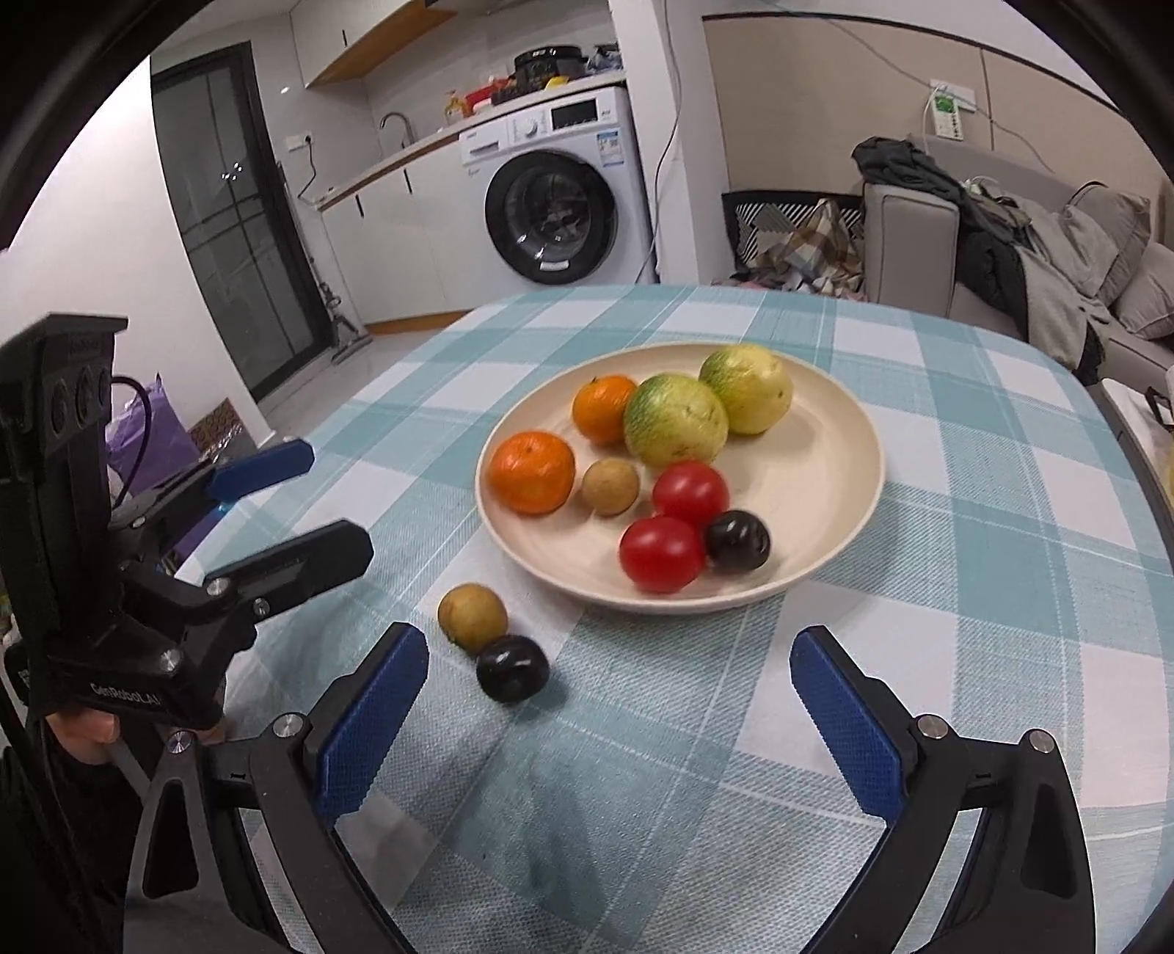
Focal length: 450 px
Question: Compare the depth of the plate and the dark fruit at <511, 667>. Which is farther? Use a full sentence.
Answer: Measured from the camera, the farther of the plate and the dark fruit at <511, 667> is the plate.

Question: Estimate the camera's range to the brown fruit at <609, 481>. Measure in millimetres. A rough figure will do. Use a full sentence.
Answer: The brown fruit at <609, 481> sits 206 mm from the camera.

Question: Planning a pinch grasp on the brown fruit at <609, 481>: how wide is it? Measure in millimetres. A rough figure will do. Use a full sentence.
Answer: Side to side, the width of the brown fruit at <609, 481> is about 27 mm.

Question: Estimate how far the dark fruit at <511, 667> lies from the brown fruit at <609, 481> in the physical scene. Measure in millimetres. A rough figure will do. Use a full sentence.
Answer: The Euclidean distance from the brown fruit at <609, 481> to the dark fruit at <511, 667> measures 95 mm.

